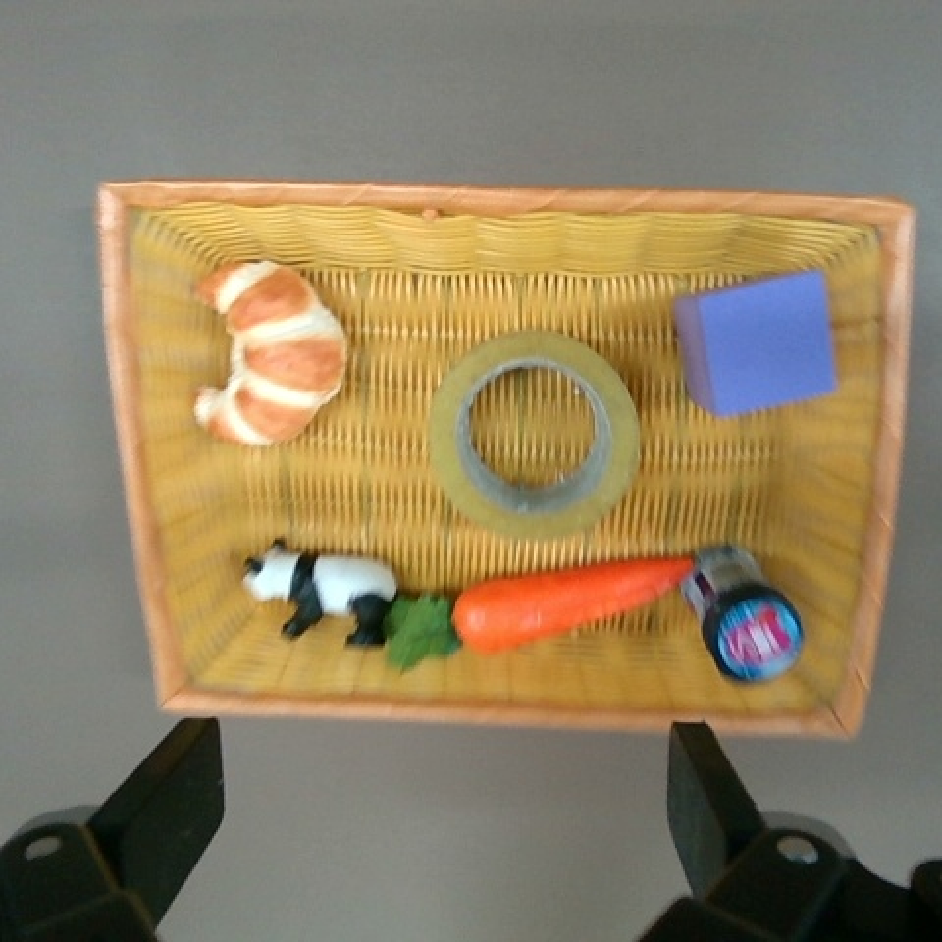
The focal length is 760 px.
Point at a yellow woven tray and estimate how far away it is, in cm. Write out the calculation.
Pixel: (428, 269)
Edge pixels: (120, 440), (898, 468)
Span in pixels = √((898 − 120)² + (468 − 440)²) = 779 px
Actual span ≈ 39.9 cm
Depth = focal length × actual span / span in pixels = 760 × 39.9 / 779 = 38.9 cm
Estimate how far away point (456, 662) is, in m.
0.449
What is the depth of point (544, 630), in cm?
44.4
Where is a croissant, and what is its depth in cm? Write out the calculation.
Pixel: (287, 354)
Edge pixels: (269, 442), (272, 264)
Span in pixels = √((272 − 269)² + (442 − 264)²) = 178 px
Actual span ≈ 9.4 cm
Depth = focal length × actual span / span in pixels = 760 × 9.4 / 178 = 40.1 cm
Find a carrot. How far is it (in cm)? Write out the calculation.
Pixel: (501, 613)
Edge pixels: (454, 625), (694, 565)
Span in pixels = √((694 − 454)² + (625 − 565)²) = 247 px
Actual span ≈ 14.5 cm
Depth = focal length × actual span / span in pixels = 760 × 14.5 / 247 = 44.6 cm
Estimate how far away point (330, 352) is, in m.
0.400
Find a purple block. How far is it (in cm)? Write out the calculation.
Pixel: (754, 338)
Edge pixels: (684, 360), (828, 330)
Span in pixels = √((828 − 684)² + (360 − 330)²) = 147 px
Actual span ≈ 7.2 cm
Depth = focal length × actual span / span in pixels = 760 × 7.2 / 147 = 37.2 cm
